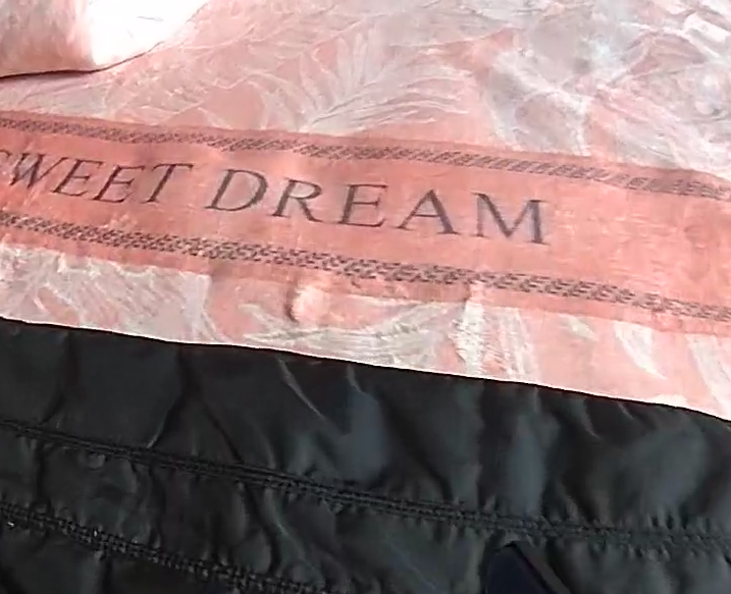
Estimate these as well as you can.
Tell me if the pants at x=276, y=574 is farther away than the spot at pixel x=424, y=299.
Nope.
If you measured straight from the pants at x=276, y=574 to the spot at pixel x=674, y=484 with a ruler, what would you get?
It comes to 6.4 inches.
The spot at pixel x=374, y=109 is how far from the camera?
17.1 inches from the camera.
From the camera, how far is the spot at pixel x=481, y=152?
Maybe 15.7 inches.
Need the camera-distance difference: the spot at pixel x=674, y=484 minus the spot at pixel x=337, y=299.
About -3.5 inches.
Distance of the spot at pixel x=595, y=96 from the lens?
Depth: 17.9 inches.
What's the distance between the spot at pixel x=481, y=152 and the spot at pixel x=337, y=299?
Somewhere around 6.2 inches.
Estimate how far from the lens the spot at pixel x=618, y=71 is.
It's 19.1 inches away.
